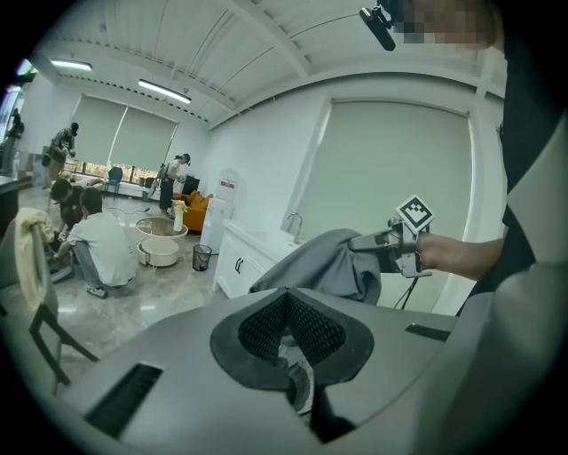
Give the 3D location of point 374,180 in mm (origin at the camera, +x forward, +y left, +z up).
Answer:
(1053, -819, 393)

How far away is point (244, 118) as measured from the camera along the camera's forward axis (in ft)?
7.771

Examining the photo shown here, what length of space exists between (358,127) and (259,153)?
4.426 feet

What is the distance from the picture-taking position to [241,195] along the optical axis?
1952 mm

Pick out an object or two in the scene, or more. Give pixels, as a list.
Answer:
- cloth (319, 267)

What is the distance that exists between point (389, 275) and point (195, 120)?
18.935ft

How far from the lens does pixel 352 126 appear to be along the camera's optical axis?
1.196m

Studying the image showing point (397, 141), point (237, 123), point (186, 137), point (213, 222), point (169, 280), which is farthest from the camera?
point (186, 137)

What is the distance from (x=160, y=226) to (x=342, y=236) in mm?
1817

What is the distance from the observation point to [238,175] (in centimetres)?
195.4

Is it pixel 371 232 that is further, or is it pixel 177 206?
pixel 177 206

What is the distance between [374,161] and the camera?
1056mm

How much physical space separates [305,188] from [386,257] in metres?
1.326

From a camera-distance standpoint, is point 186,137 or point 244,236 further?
point 186,137

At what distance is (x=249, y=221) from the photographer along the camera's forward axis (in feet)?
5.742

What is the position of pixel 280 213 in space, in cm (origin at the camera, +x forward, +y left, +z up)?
(143.8, 4.1, 11.2)

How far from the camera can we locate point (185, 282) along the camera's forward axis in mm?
1203

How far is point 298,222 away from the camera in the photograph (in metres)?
1.481
